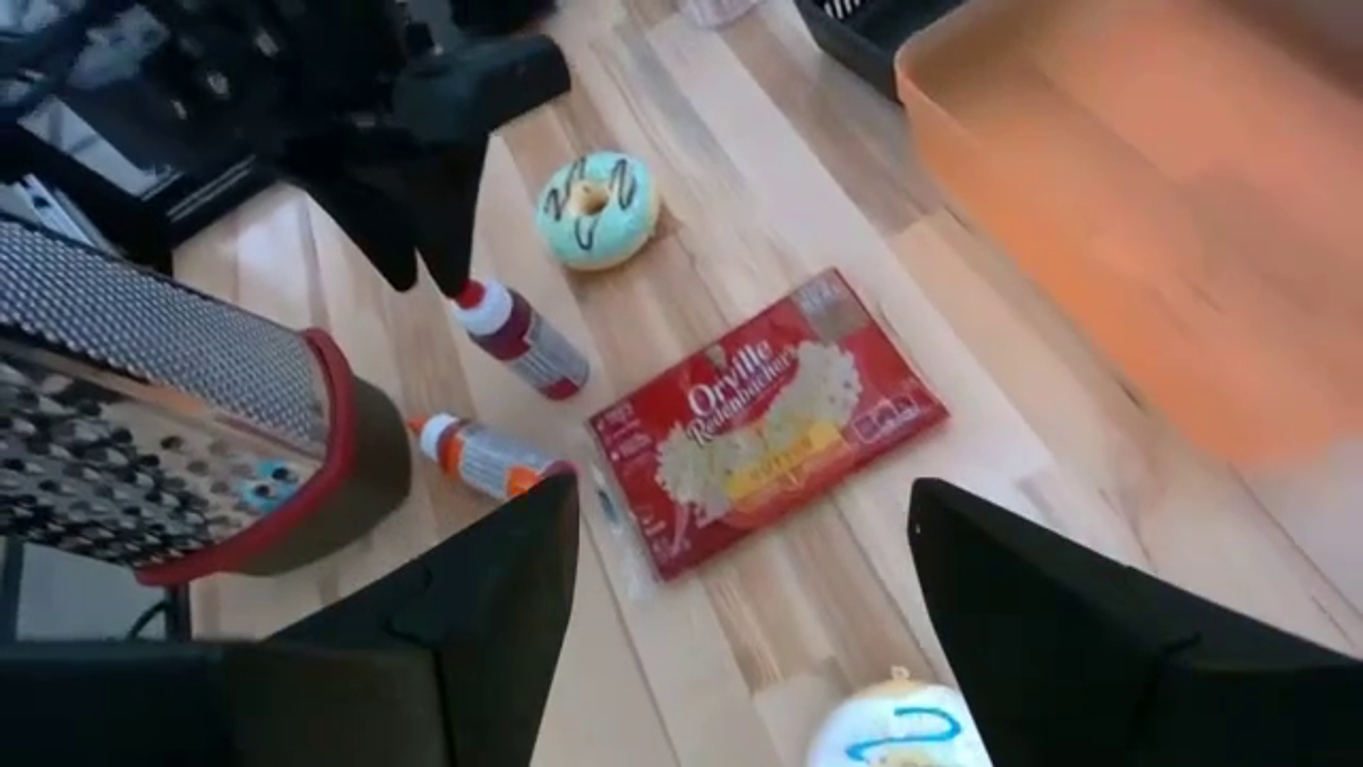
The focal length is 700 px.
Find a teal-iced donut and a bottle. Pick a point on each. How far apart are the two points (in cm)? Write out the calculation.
Teal-iced donut: pixel (599, 199), depth ≈ 44.2 cm
Bottle: pixel (507, 329), depth ≈ 35.2 cm
Offset across the image ≈ 9.7 cm
Depth offset = 44.2 − 35.2 = 9.0 cm
Straight-line distance = √(offset across the image² + depth offset²) = √(9.7² + 9.0²) = 13.2 cm
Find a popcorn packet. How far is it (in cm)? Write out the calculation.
Position in the image: (797, 397)
Edge pixels: (622, 504), (888, 342)
Apparent size = √((888 − 622)² + (504 − 342)²) = 311 px
Real size ≈ 16.0 cm
Distance from the camera = focal length × real size / apparent size = 700 × 16.0 / 311 = 36.0 cm
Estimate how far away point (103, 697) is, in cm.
3.6
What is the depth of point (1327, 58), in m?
0.340
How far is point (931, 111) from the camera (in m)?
0.342
